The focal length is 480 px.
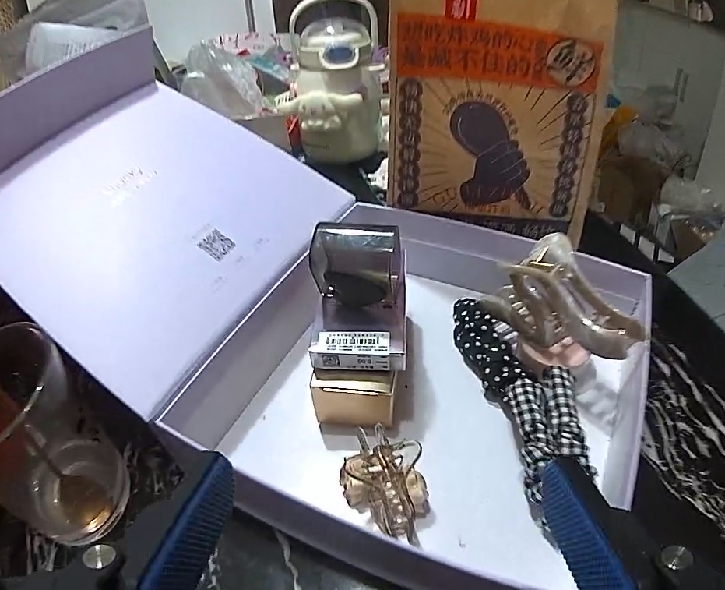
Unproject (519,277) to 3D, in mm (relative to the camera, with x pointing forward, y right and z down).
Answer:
(273, 93, -11)

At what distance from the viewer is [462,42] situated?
27.4cm

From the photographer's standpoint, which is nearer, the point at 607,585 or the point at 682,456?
the point at 607,585

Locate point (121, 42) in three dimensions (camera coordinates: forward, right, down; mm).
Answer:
(316, -198, -209)

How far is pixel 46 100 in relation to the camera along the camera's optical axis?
10.86 inches

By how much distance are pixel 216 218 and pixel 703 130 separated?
216.7 cm

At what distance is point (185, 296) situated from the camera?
0.263 metres

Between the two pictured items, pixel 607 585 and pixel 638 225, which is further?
pixel 638 225

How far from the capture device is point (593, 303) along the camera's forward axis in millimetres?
248

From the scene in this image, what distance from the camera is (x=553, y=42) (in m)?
0.259

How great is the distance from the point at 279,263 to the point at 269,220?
3.7 cm

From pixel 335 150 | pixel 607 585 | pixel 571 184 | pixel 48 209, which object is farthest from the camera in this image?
pixel 335 150

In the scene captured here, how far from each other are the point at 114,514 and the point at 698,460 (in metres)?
0.352

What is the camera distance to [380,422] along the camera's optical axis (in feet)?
0.859

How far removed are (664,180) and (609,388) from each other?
1.615 metres

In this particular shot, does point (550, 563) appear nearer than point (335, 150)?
Yes

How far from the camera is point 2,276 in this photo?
227 millimetres

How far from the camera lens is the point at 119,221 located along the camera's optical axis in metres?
0.275

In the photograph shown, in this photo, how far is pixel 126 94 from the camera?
34.8 cm

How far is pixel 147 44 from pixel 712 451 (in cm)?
52.6

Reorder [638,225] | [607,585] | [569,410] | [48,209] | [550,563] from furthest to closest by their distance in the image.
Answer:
[638,225] → [48,209] → [569,410] → [550,563] → [607,585]

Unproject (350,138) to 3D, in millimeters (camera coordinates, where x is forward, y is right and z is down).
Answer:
(502, -14, -171)

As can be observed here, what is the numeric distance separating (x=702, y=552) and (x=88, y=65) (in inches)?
20.68
